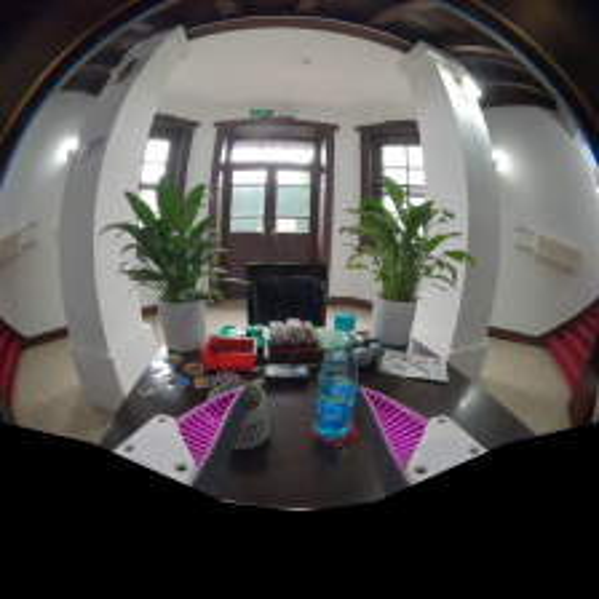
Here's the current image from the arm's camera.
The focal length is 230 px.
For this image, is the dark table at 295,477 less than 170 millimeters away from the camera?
no
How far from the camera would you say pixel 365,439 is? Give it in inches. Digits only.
14.2
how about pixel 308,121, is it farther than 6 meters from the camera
no
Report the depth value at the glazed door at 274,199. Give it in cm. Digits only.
366.2
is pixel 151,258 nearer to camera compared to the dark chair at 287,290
yes
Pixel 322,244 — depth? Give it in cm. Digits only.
353.8
